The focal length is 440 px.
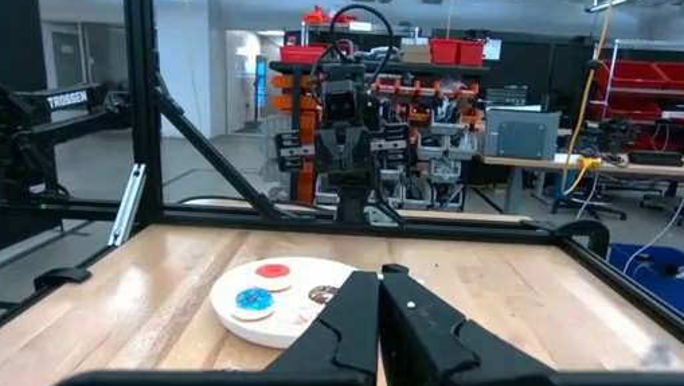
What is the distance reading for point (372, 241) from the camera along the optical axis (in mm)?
723

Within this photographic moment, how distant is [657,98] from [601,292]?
3.943 m

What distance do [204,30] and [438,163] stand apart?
3699 millimetres

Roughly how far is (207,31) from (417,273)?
4931 millimetres

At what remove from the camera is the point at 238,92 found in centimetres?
504.1

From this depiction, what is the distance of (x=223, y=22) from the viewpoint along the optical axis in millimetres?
4964

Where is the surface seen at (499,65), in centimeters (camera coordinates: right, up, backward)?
(141.4, 114.7, -396.6)

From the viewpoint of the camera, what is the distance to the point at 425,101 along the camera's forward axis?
7.291 feet

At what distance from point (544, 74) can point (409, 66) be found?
92.97 inches

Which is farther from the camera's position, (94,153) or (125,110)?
(94,153)

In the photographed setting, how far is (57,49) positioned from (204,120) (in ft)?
5.254

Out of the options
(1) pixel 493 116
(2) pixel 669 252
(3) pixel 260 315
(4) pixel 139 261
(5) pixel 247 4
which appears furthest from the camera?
(5) pixel 247 4

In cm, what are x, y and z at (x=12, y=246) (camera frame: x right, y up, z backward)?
(-205.6, -33.6, -264.1)

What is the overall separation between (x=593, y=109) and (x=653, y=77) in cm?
50.7

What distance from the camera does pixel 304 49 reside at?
2630 millimetres

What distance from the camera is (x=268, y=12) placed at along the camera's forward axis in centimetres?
494.1

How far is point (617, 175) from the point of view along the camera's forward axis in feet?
7.206

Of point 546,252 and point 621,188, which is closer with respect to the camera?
point 546,252

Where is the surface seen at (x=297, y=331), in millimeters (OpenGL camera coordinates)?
(-43, -134, -414)

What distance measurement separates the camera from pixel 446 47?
7.264 feet

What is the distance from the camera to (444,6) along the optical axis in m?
4.777

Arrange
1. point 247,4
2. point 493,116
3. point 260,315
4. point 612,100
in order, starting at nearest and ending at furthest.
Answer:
point 260,315, point 493,116, point 612,100, point 247,4

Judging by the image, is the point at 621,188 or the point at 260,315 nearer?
the point at 260,315
